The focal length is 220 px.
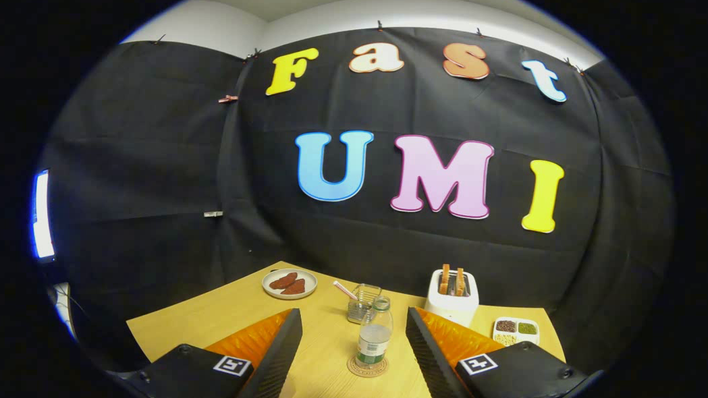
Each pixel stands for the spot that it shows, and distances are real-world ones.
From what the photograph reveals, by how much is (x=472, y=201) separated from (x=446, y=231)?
0.473ft

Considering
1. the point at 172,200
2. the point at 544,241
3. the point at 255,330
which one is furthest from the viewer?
the point at 172,200

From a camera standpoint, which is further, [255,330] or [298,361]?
[298,361]

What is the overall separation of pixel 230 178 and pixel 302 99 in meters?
0.586

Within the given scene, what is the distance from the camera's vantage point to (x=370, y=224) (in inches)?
31.43

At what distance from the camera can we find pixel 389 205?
767 millimetres

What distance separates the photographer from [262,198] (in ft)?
3.322

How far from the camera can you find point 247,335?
8.9 cm

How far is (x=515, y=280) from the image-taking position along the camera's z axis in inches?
22.88

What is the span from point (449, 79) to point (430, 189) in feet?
1.654

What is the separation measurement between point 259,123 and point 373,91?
607mm

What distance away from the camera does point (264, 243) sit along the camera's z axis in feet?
3.346

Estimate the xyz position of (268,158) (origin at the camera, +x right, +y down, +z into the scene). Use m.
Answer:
(-0.405, -0.227, 0.987)

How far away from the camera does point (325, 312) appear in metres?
0.556

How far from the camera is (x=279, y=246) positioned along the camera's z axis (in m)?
0.989

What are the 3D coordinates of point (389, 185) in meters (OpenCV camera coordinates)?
(0.124, -0.054, 0.764)

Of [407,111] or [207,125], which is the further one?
[207,125]

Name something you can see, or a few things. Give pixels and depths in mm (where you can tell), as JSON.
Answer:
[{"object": "clear glass cup", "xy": [363, 302]}, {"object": "white toaster", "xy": [451, 302], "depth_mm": 376}, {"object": "round cork coaster", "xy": [367, 366], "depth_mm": 321}, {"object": "small clear bottle", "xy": [374, 334]}]
